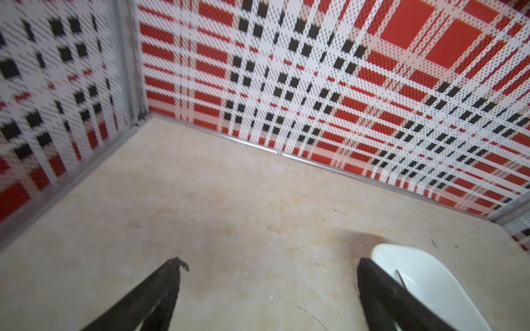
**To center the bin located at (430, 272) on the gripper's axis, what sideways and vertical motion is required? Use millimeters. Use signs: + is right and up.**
283, -213

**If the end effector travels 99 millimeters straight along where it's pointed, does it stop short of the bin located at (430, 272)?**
Yes.

